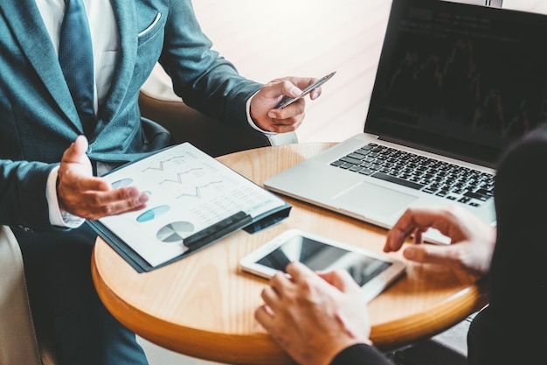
The laptop keyboard at x=421, y=173 sits 5 ft from the camera.
The distance separating point x=107, y=145 and the tablet screen at x=323, y=258 is roughly 2 ft.
Comparing the clipboard at x=185, y=207 and point x=118, y=29, the more distant object is point x=118, y=29.
The camera is separated from point x=45, y=103 by 5 ft.
The shirt cuff at x=54, y=206 sits 5 ft from the camera.
Taking depth into account, the shirt cuff at x=54, y=206 and the laptop keyboard at x=421, y=173 are 2 ft apart.
The range offset of point x=193, y=54 beyond the white tablet at x=325, y=259 is 2 ft.
